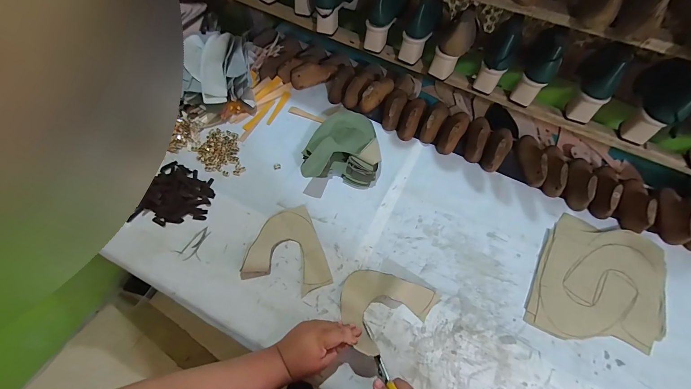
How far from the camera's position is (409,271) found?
0.588 metres

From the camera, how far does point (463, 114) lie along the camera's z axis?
767mm

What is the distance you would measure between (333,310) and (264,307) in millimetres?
131

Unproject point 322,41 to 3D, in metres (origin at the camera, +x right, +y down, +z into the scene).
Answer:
(-0.083, -0.561, 1.089)

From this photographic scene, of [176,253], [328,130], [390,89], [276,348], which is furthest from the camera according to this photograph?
[390,89]

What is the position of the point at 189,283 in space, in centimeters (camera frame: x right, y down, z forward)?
(-30.5, 17.4, 58.0)

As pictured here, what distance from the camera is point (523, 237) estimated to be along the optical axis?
62.2 centimetres

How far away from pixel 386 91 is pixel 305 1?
1.024 feet

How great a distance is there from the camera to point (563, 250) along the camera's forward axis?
60.1 cm

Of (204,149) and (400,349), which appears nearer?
(400,349)

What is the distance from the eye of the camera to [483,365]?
1.685 ft

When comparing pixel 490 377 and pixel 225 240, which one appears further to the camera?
pixel 225 240

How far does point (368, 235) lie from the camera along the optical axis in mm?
630

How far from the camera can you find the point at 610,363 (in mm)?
511

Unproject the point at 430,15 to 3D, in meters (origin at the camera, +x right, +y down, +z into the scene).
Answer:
(0.191, -0.401, 0.664)

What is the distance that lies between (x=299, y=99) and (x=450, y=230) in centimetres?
51.8

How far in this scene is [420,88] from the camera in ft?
3.267

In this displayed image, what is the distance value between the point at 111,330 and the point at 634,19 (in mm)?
1826

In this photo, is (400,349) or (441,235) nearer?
(400,349)

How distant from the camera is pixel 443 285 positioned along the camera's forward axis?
0.578 meters

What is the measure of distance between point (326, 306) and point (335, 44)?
35.76 inches

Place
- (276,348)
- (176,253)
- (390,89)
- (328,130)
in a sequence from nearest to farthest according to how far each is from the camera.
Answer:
(276,348) → (176,253) → (328,130) → (390,89)

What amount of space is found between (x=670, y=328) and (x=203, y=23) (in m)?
1.232
